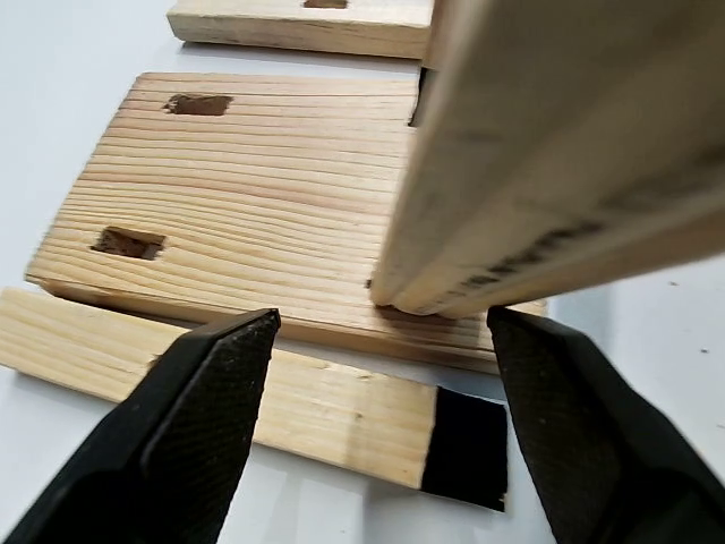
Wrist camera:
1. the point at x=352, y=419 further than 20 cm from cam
no
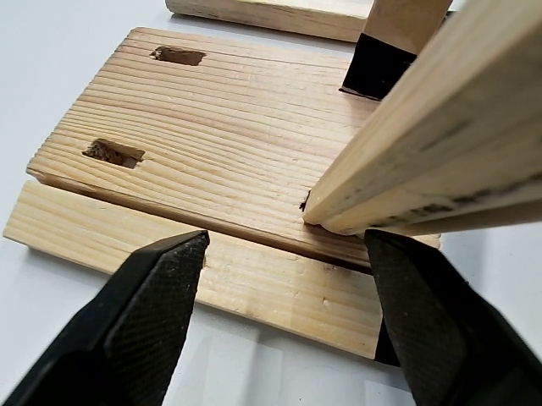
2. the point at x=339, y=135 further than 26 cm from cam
no
